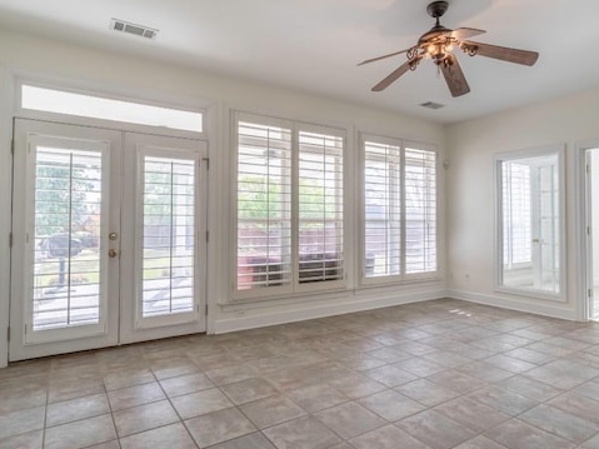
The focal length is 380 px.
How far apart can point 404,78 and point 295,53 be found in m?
1.37

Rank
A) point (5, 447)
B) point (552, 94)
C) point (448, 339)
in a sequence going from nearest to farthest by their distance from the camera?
point (5, 447) < point (448, 339) < point (552, 94)

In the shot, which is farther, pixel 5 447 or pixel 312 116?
pixel 312 116

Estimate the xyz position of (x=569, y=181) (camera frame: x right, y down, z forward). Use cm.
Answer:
(345, -55, 481)

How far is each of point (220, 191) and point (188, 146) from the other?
1.93ft

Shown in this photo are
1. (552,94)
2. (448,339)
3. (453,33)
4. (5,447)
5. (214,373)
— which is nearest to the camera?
(5,447)

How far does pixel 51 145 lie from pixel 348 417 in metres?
3.32

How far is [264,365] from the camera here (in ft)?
10.9

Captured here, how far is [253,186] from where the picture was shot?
444cm

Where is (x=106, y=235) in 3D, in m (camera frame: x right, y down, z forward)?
(-1.83, 0.10, 3.67)

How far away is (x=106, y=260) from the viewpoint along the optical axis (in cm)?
368

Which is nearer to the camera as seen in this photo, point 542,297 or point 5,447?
point 5,447

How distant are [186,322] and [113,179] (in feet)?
5.40

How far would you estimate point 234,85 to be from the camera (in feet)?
14.4

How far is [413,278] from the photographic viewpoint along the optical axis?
5877 mm

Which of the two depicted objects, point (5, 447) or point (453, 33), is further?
point (453, 33)

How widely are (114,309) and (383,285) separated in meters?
3.53

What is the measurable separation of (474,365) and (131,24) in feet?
13.5

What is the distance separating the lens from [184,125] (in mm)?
4133

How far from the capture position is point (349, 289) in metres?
5.28

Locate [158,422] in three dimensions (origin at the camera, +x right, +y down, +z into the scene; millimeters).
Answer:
(-869, 1215, 2399)

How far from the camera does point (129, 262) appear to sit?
380 centimetres

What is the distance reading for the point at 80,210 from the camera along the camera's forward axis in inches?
139
